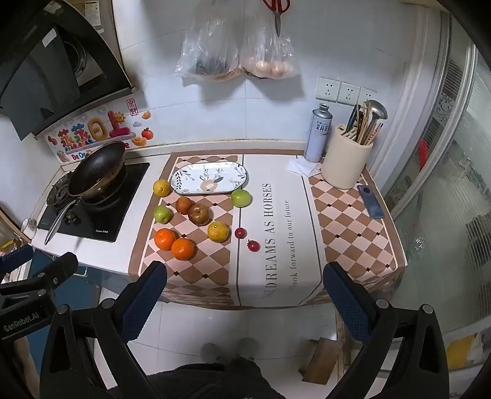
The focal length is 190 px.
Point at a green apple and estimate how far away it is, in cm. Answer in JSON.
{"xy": [241, 197], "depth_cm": 58.3}
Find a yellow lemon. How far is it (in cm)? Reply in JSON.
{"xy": [217, 230], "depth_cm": 50.3}
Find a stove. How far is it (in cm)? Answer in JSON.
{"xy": [87, 220], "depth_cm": 58.0}
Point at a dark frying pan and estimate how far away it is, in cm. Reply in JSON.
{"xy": [92, 176], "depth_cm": 63.8}
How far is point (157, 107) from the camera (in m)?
0.624
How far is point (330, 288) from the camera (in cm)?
9.2
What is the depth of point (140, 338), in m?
0.936
